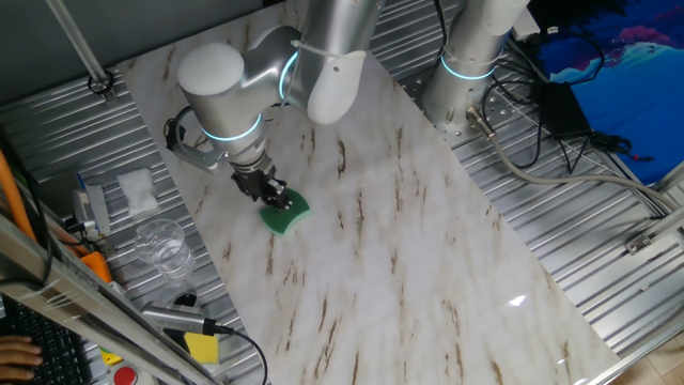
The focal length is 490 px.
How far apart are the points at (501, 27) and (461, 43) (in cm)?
8.7
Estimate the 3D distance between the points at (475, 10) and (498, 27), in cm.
6.0
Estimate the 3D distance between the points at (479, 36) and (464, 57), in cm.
6.4
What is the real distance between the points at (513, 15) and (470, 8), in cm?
8.3
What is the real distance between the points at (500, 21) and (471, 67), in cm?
13.2
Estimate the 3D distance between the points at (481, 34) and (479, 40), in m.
0.01
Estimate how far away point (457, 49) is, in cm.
102.9
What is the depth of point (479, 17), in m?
0.94
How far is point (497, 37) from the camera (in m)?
0.98
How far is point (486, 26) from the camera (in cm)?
94.6
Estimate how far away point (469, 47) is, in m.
1.01
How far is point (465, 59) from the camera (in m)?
1.04
